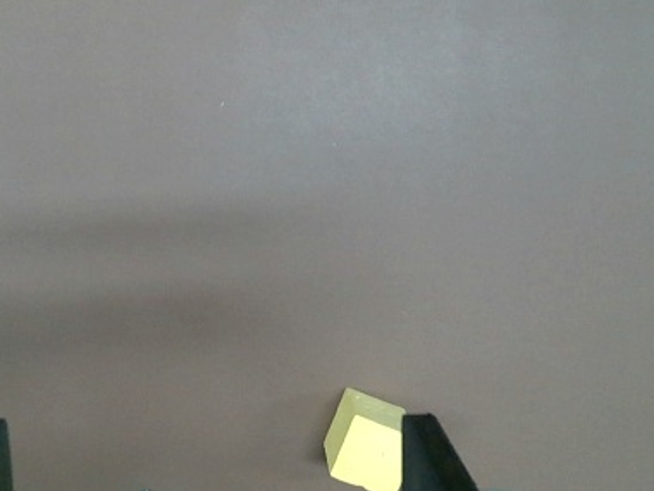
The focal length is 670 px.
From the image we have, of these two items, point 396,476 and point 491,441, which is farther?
point 491,441

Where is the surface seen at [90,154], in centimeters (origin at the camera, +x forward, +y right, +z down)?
(58.4, -21.6, -8.3)

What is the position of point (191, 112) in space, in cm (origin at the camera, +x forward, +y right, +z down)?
(58.5, -12.2, -12.0)

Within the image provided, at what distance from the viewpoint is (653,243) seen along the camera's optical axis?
0.64 meters

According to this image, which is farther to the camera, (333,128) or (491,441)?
(491,441)

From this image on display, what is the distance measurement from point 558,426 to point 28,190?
539 millimetres

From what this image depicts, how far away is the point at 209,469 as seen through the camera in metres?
0.64

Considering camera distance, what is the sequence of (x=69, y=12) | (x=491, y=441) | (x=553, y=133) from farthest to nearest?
(x=491, y=441)
(x=553, y=133)
(x=69, y=12)

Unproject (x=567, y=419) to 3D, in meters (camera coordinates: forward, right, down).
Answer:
(0.663, 0.220, 0.160)

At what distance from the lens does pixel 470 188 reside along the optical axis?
618 mm

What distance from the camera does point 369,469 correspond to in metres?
0.59

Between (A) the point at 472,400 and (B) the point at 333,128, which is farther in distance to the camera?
(A) the point at 472,400

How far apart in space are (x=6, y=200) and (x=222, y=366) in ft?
0.83

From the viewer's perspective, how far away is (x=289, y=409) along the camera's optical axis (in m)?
0.64

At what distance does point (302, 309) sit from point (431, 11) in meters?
0.29

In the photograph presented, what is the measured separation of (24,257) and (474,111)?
43.2cm

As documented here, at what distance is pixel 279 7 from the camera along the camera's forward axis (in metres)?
0.58

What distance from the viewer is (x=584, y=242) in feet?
2.08

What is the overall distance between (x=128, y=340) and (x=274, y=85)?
0.27 meters

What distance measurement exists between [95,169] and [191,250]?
115mm

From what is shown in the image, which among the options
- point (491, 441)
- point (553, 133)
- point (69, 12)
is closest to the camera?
point (69, 12)

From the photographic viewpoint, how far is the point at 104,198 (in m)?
0.59

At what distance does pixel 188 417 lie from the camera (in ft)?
2.08
